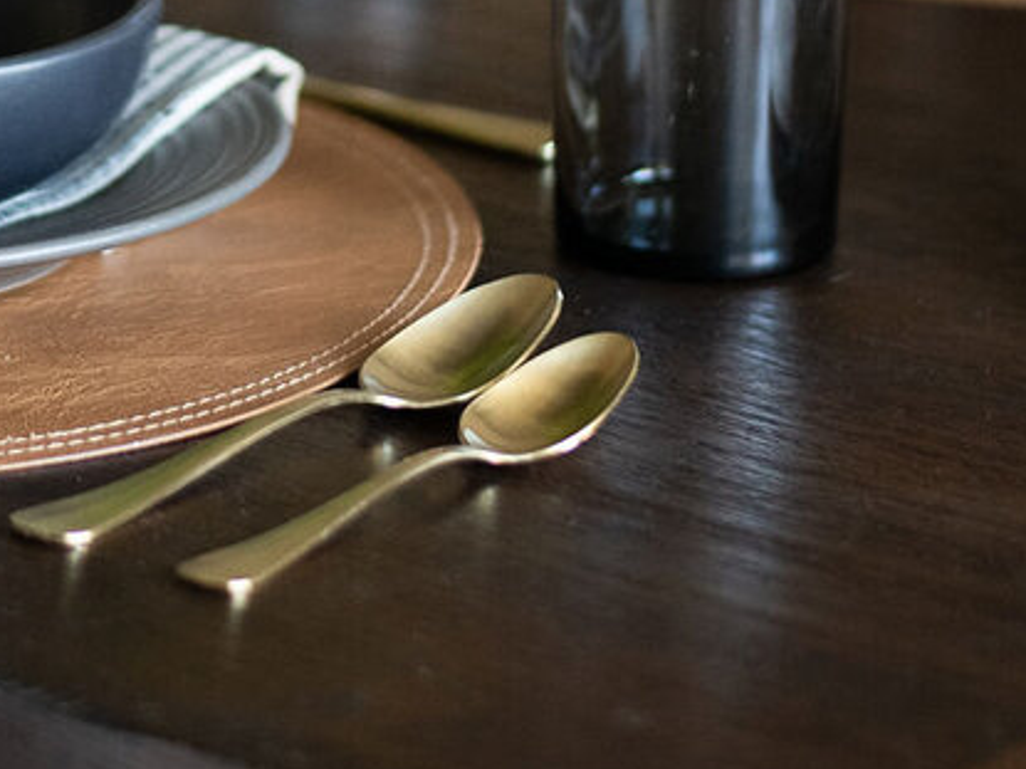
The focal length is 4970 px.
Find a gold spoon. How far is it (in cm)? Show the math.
Position in the image: (381, 382)
Edges: (21, 530), (559, 293)
Size in the image = √((559 - 21)² + (530 - 293)²) = 588 px
Physical size ≈ 14.1 cm
Depth = focal length · physical size / size in the image = 4970 · 14.1 / 588 = 119.2 cm
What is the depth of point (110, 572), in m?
1.09
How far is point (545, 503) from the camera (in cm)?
112.8
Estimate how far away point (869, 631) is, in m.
1.06
